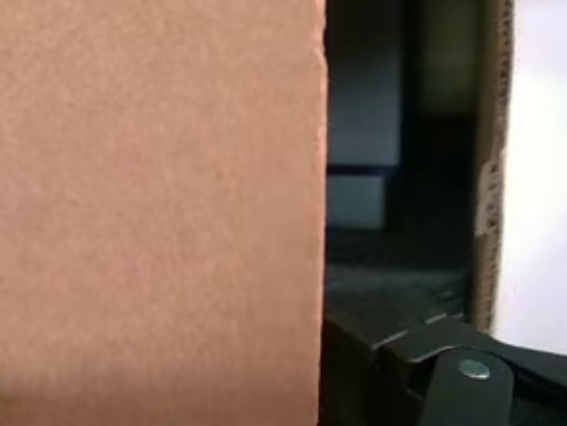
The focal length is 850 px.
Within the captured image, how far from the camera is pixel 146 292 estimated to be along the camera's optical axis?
113 mm

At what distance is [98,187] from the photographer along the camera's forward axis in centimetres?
10.8

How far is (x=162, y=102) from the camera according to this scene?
10.6 centimetres

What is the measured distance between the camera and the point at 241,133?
109mm

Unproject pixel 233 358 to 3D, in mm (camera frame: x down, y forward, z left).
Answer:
(20, 118, 7)

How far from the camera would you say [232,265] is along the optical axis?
114 millimetres

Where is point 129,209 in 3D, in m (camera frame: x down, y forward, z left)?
(-0.001, 0.109, 0.020)

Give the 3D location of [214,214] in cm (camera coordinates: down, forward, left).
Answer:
(0.0, 11.2, 0.9)

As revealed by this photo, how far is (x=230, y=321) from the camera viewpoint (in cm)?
11.7

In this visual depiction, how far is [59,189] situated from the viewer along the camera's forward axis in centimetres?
10.6

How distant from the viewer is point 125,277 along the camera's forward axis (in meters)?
0.112

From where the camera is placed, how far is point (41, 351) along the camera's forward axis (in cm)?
11.3

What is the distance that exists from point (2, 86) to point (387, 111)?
55.7 centimetres
